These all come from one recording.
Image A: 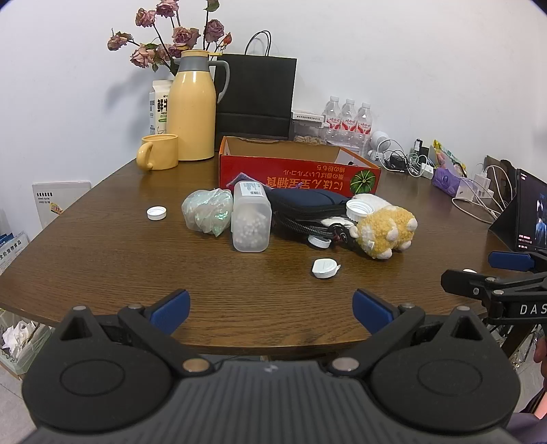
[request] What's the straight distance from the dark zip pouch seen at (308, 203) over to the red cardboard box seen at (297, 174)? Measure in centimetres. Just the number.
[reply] 18.0
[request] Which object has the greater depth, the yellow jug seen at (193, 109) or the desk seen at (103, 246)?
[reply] yellow jug
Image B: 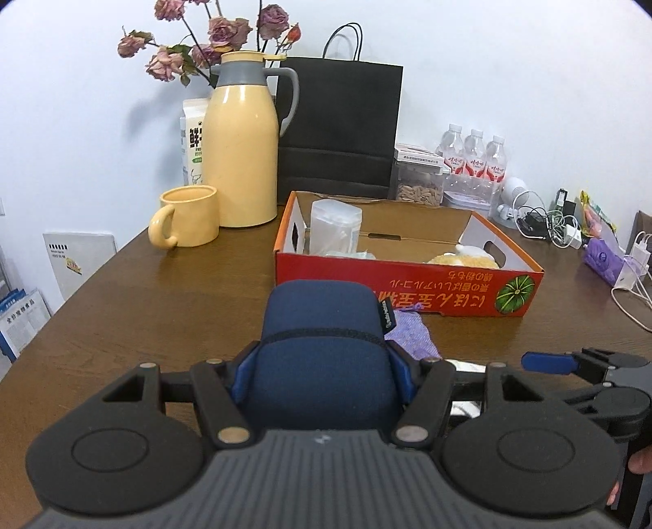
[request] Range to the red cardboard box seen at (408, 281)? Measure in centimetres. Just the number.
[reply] 30.7
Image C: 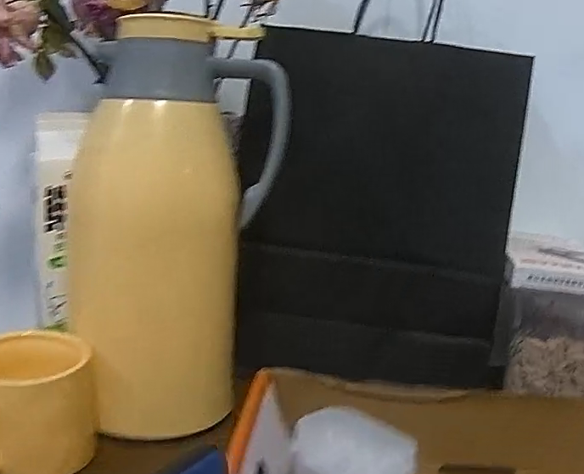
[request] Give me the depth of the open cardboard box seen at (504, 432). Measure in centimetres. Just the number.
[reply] 42.7
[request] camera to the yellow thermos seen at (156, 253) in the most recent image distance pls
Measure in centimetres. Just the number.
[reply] 44.1
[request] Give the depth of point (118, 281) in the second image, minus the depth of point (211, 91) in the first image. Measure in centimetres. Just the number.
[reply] -25.7
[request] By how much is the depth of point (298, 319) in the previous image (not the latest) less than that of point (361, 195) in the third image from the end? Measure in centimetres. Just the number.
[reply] 25.1
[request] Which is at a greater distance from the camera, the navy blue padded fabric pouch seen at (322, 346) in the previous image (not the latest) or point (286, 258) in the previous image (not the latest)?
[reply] point (286, 258) in the previous image (not the latest)
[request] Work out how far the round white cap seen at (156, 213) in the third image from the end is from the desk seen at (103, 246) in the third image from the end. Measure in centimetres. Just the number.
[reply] 9.8
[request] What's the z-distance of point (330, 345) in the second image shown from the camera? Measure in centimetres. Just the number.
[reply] 11.3
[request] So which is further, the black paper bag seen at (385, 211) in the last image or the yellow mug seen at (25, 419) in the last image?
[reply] black paper bag
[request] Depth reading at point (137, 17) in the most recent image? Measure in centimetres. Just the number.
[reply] 43.5
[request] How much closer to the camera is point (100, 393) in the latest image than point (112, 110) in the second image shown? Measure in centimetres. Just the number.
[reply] 17.2
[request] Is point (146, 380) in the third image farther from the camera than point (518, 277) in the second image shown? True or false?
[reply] true
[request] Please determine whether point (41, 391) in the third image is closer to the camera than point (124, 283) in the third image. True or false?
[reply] true
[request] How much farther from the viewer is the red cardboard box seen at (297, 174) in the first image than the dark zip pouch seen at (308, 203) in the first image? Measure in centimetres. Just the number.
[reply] 16.5
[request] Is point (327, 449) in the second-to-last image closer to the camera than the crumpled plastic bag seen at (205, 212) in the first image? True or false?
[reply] true
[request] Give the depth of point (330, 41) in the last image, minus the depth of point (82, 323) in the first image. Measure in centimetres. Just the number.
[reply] 48.3
